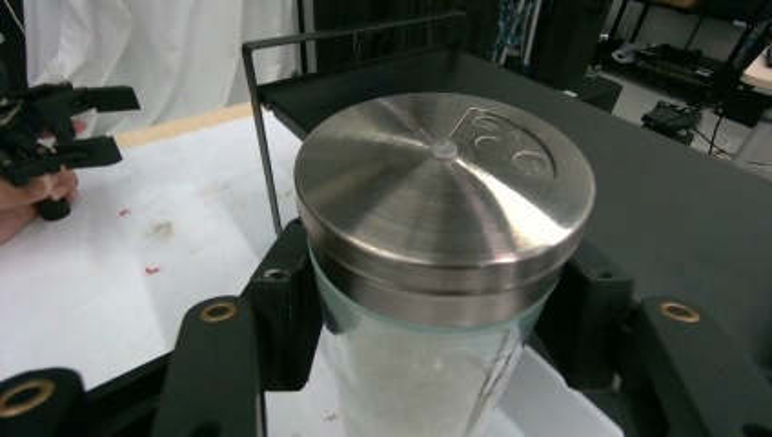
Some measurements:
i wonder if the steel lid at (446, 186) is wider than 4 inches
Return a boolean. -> false
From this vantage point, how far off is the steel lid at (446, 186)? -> around 67 millimetres
